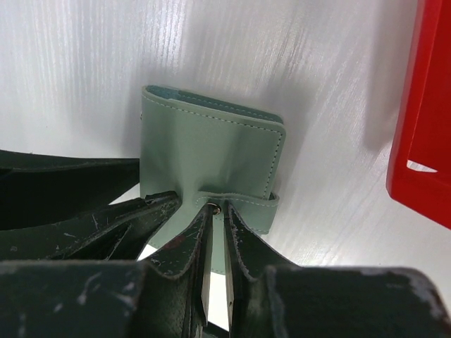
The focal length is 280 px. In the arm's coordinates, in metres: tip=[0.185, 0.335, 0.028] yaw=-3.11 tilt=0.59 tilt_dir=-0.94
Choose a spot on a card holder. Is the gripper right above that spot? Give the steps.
Card holder: pixel (210, 149)
Spot straight below the gripper: (229, 194)
Gap right in the picture ≈ -0.005 m
Gap up in the picture ≈ 0.032 m
Picture right, in the arm's axes = (cos(yaw), sin(yaw)) = (cos(-3.11), sin(-3.11)) = (-1.000, -0.032)
Picture up, in the arm's axes = (-sin(yaw), cos(yaw)) = (0.032, -1.000)
Move = gap right × picture right + gap up × picture up = -0.005 × (-1.000, -0.032) + 0.032 × (0.032, -1.000) = (0.006, -0.032) m
Goal = tip + move = (0.185, 0.335) + (0.006, -0.032) = (0.191, 0.303) m
Distance to move = √(0.006² + (-0.032)²) = 0.033 m
Lined up (within 0.02 m)? 0.033 ≥ 0.02, so no
